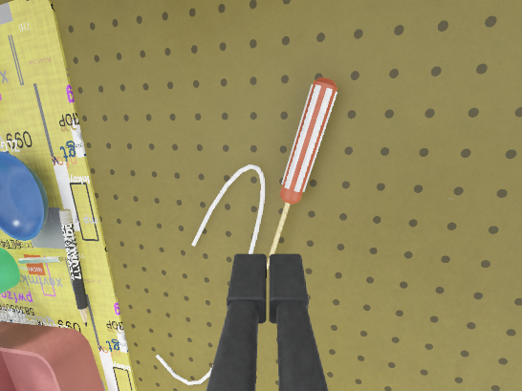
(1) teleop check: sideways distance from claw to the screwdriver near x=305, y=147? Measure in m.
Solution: That's 0.023 meters to the right.
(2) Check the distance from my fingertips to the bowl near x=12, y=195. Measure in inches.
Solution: Close to 12.8 inches.
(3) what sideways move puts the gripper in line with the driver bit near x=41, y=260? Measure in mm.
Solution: My estimate is 234 millimeters to the left.
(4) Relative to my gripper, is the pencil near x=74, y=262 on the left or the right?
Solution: I'm going with left.
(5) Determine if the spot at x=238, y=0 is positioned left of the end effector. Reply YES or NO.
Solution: YES
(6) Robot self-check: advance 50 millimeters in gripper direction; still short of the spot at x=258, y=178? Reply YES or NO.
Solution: YES
